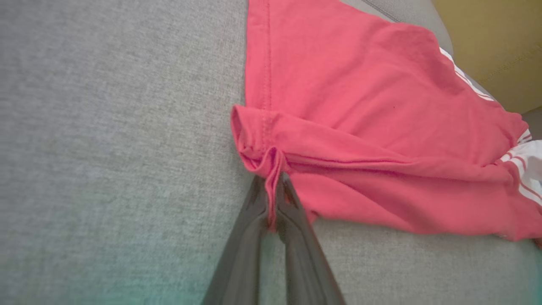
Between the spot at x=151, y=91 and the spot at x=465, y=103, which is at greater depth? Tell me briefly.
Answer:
My answer is the spot at x=465, y=103.
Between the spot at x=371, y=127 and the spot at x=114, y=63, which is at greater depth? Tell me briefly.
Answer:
My answer is the spot at x=371, y=127.
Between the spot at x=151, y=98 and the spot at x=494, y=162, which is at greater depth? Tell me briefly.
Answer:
My answer is the spot at x=494, y=162.
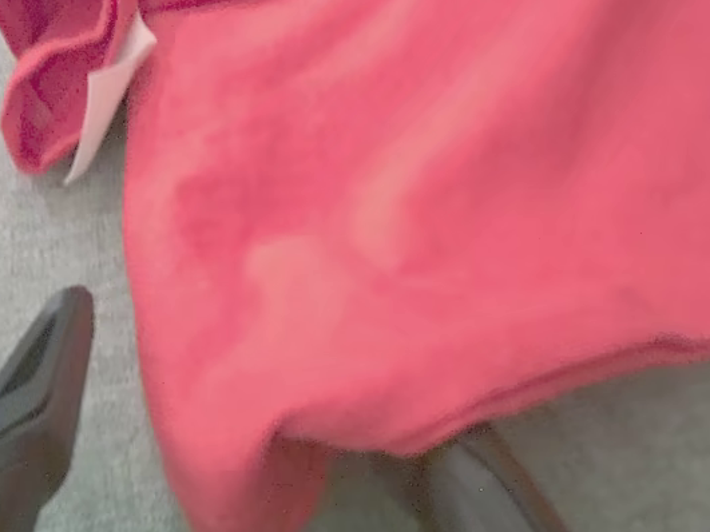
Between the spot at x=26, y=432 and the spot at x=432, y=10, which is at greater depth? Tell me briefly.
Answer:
My answer is the spot at x=432, y=10.
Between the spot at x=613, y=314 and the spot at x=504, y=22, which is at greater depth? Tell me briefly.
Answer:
My answer is the spot at x=504, y=22.
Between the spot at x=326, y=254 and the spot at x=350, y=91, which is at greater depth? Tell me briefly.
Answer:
My answer is the spot at x=350, y=91.
